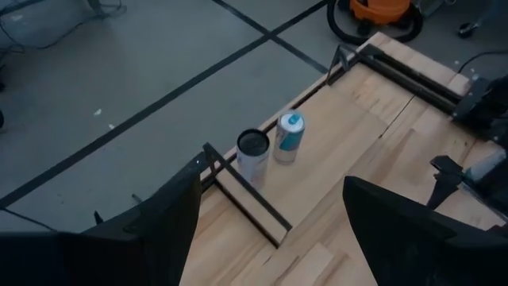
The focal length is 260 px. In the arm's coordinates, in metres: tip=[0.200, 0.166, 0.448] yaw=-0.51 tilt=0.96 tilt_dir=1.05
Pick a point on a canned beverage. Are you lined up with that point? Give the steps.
Canned beverage: pixel (291, 120)
Where the gripper would land, going straight down: below the image
Error right in the image: about 0.059 m
Error up in the image: about 0.268 m
Image right, in the arm's axes = (cos(yaw), sin(yaw)) = (cos(-0.51), sin(-0.51)) = (0.873, -0.488)
Image up, in the arm's axes = (-sin(yaw), cos(yaw)) = (0.488, 0.873)
Move = error right * image right + error up * image up = 0.059 * (0.873, -0.488) + 0.268 * (0.488, 0.873) = (0.182, 0.205) m
New position = tip + move = (0.200, 0.166) + (0.182, 0.205) = (0.382, 0.371) m
Distance to move = sqrt(0.182^2 + 0.205^2) = 0.274 m
Lined up (within 0.02 m)? 0.274 >= 0.02, so no
